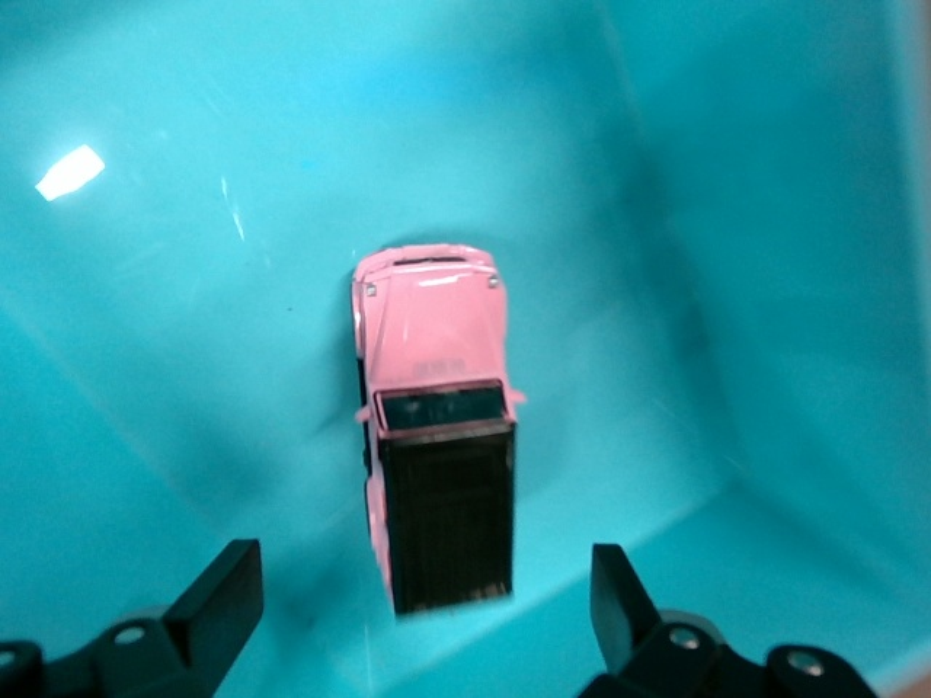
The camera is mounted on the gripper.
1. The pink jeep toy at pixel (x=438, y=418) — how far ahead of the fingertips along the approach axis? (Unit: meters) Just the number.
0.021
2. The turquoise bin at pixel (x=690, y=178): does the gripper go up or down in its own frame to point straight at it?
up
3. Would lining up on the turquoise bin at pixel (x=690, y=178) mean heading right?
Yes.
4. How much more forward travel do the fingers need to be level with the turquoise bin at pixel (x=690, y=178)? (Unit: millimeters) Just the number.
49
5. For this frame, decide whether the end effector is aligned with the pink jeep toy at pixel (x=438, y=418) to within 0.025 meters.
No.
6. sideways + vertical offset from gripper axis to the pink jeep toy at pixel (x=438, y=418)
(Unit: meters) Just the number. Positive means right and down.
0.001, -0.036
